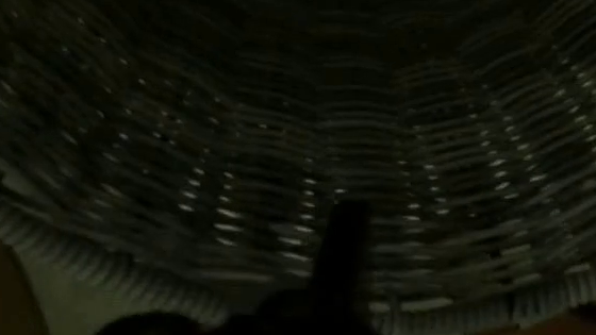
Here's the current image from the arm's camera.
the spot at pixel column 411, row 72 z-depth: 307 millimetres.
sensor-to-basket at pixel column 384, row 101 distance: 292 millimetres.
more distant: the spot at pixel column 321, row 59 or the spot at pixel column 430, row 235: The spot at pixel column 321, row 59.
